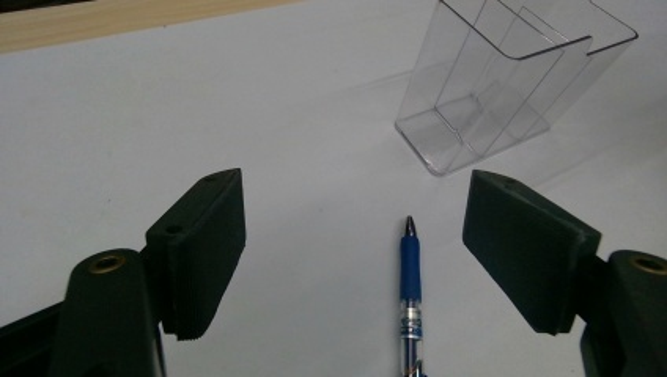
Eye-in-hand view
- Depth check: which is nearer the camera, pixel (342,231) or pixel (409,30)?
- pixel (342,231)
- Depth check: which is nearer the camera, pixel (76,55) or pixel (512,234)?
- pixel (512,234)
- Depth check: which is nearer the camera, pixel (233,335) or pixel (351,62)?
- pixel (233,335)
